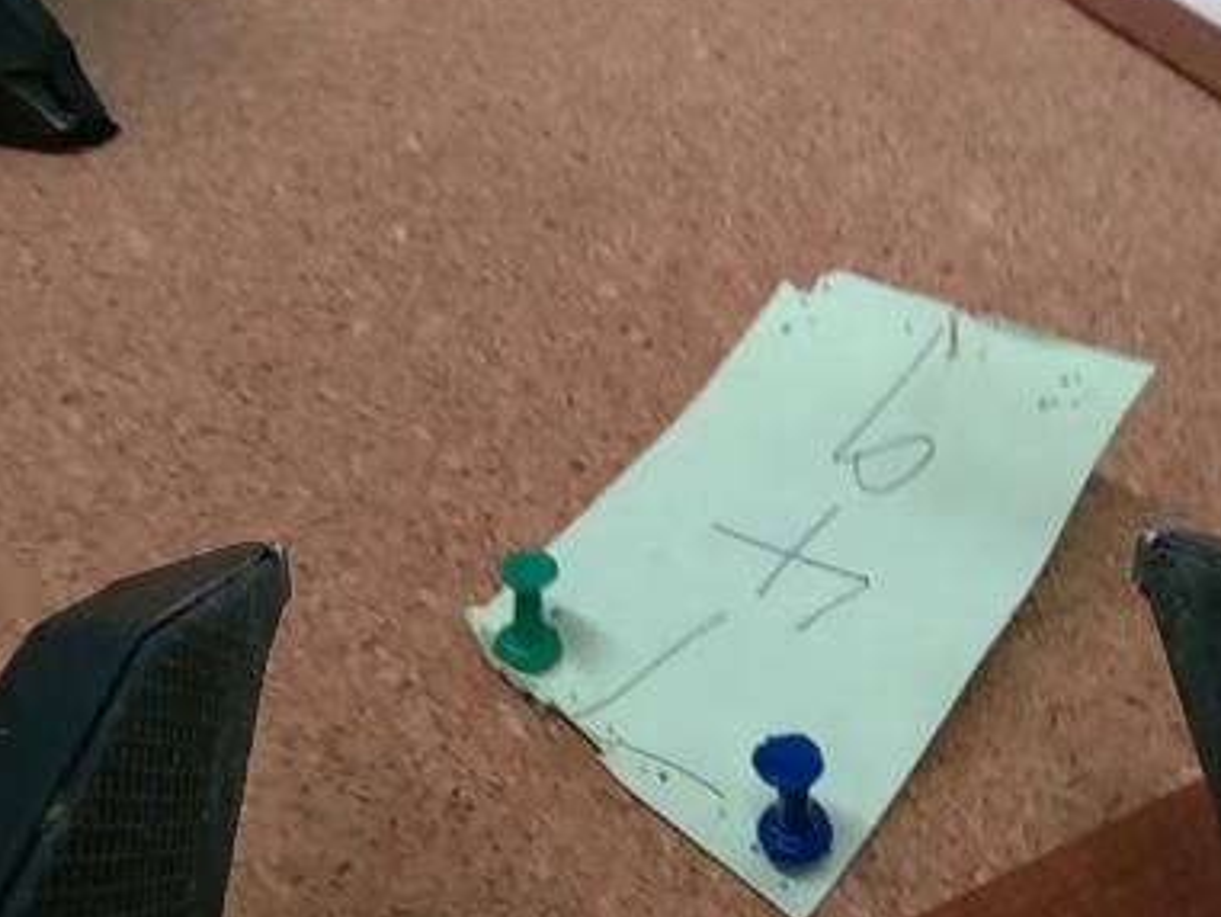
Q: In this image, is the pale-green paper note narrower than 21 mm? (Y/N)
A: N
